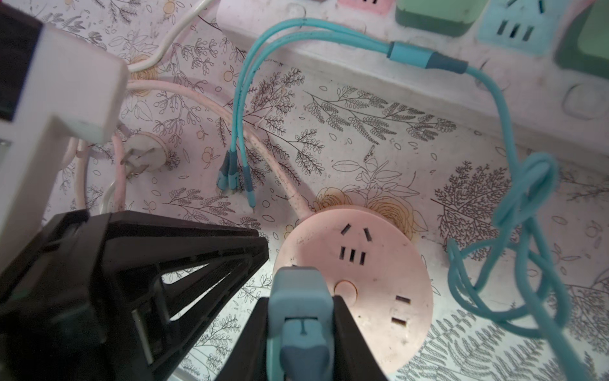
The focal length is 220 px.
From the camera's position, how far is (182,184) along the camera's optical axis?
20.0 cm

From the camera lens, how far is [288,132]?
0.582ft

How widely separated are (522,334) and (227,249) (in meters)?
0.19

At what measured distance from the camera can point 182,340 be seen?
0.11 meters

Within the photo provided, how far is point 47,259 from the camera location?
7.8cm

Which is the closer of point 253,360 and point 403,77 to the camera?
point 253,360

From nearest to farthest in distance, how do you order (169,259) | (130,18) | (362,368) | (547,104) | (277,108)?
(362,368)
(169,259)
(547,104)
(277,108)
(130,18)

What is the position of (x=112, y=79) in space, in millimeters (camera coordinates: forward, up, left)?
(74, 36, 68)

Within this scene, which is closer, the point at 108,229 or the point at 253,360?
the point at 253,360

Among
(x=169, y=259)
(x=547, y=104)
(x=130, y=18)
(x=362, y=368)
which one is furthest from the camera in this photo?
(x=130, y=18)

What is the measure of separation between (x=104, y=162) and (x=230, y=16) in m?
0.19

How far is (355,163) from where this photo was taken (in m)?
0.17

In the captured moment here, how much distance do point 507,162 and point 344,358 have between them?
0.520 ft

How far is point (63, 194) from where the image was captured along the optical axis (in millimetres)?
234

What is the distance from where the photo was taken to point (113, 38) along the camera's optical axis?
0.716ft

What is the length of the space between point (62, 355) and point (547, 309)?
0.782 feet

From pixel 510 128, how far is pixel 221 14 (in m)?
0.20

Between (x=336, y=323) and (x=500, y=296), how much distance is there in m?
0.14

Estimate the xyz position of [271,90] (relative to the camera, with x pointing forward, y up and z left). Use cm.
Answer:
(18.0, 7.9, 2.8)

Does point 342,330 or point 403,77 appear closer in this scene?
point 342,330

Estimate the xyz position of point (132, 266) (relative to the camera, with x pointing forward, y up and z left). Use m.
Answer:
(0.084, -0.027, 0.067)

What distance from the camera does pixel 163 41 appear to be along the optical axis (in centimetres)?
18.9

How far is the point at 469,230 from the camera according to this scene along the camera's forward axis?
0.15 m
